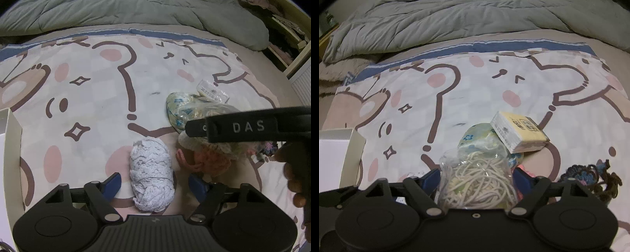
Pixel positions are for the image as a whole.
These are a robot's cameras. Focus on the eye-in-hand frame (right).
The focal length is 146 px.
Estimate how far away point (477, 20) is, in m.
0.398
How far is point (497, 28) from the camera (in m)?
0.411
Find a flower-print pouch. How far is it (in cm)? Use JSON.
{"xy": [478, 137], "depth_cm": 20.2}
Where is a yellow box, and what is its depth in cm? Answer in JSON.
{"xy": [519, 134], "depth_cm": 15.9}
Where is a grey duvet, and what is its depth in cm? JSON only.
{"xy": [455, 23], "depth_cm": 40.1}
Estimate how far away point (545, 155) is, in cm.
19.8
